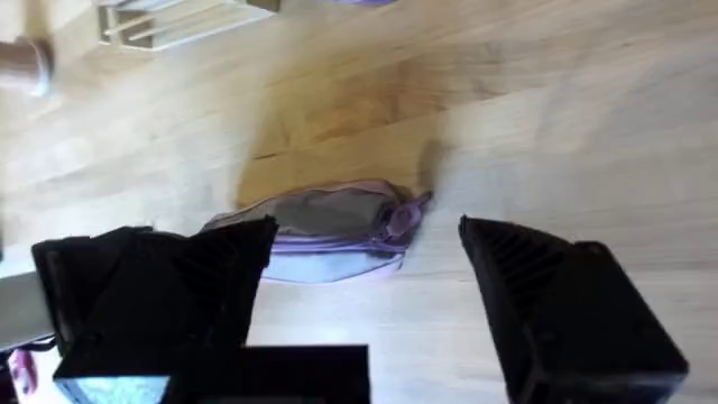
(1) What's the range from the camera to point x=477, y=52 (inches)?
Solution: 12.0 inches
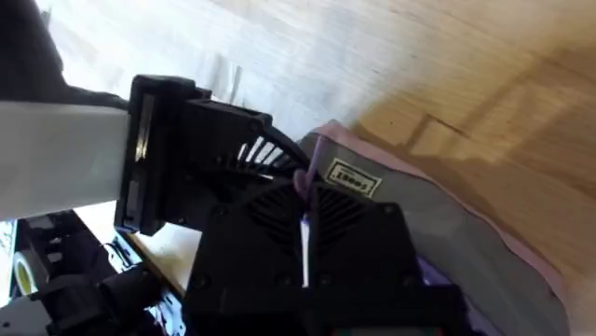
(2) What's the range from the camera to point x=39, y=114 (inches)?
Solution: 6.3 inches
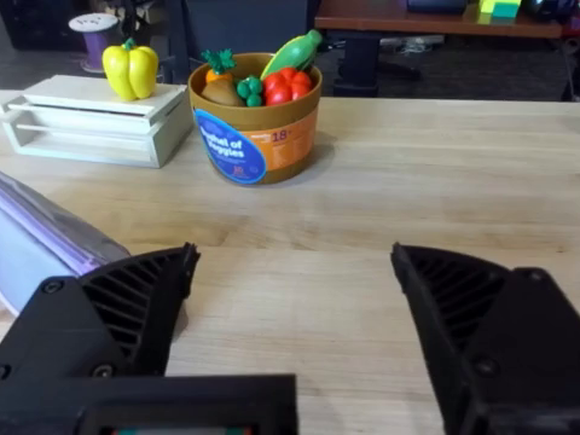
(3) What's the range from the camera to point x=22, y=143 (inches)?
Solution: 20.7 inches
